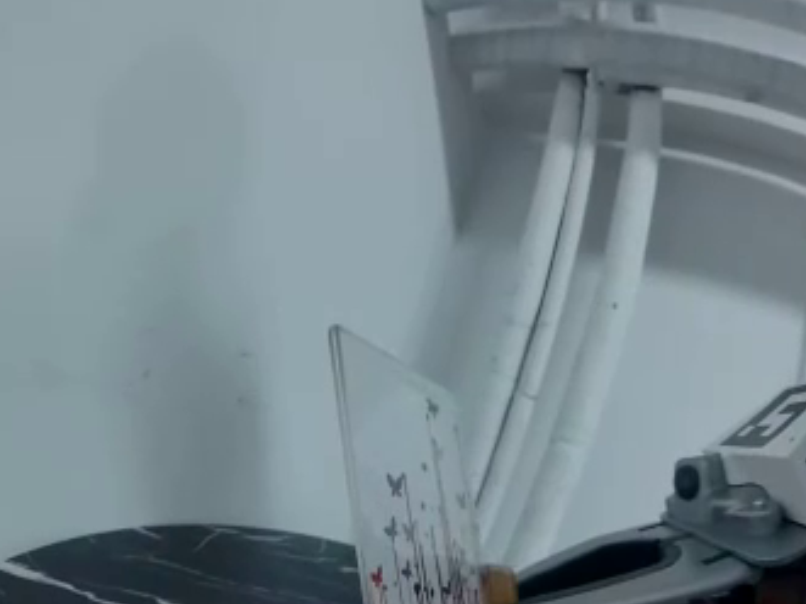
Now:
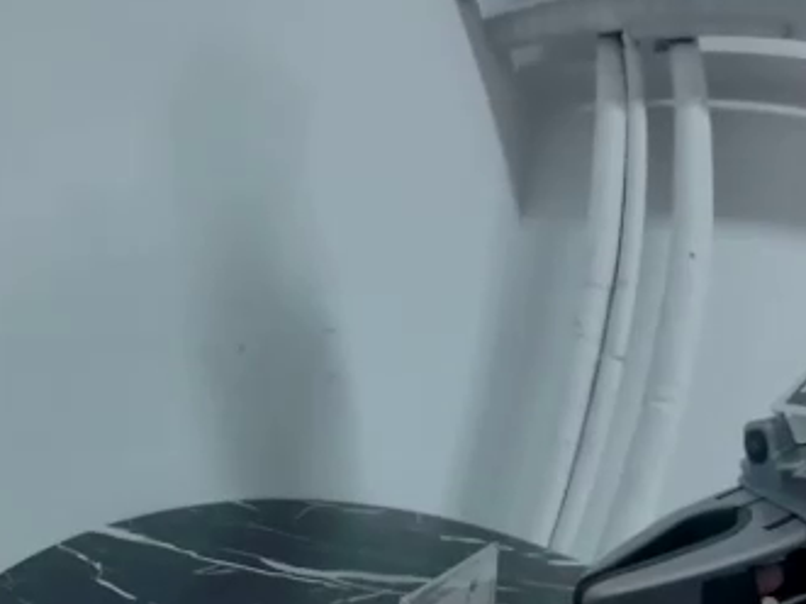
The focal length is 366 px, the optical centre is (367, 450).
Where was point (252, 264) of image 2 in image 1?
[162, 287]
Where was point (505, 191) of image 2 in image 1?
[443, 214]
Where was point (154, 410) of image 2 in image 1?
[53, 442]
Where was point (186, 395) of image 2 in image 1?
[86, 426]
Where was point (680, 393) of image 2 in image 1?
[586, 437]
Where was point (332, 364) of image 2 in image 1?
[243, 390]
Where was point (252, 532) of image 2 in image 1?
[150, 567]
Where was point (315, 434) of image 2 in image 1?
[222, 460]
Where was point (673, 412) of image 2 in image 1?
[577, 455]
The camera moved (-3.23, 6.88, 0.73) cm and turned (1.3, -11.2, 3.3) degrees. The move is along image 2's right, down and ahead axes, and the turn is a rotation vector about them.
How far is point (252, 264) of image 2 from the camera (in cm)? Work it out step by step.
In image 1: (162, 287)
Lens distortion: too large to triangulate
Depth ≈ 46.9 cm
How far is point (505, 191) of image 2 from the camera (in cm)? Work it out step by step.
In image 1: (443, 214)
Lens distortion: too large to triangulate
Depth ≈ 86.3 cm
